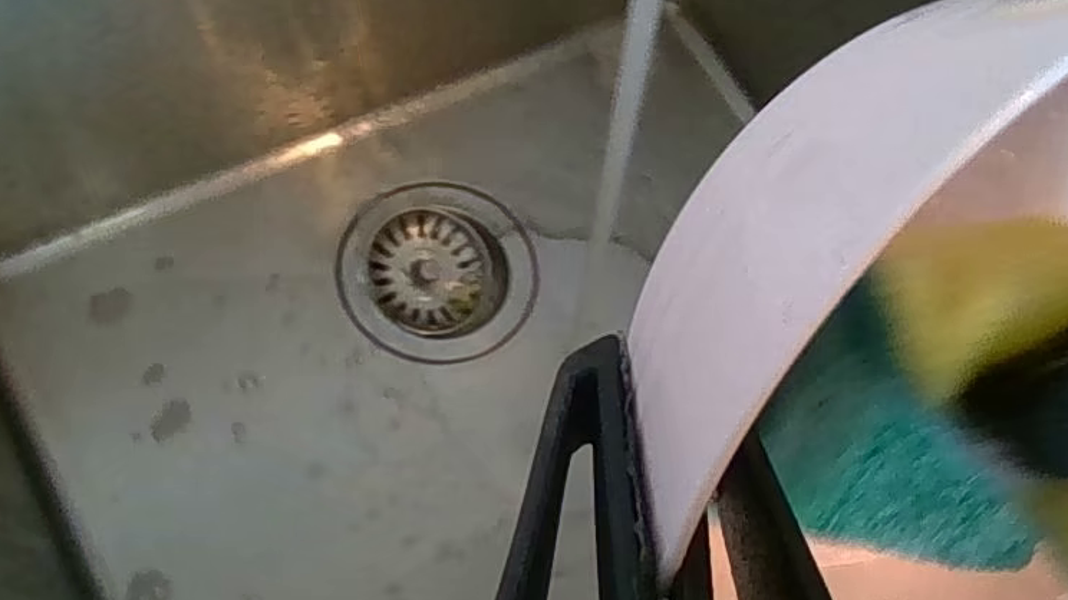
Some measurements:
From the lens, the drain strainer @ [435, 253] is about 561 millimetres away.
The real width of the drain strainer @ [435, 253] is roughly 117 millimetres.
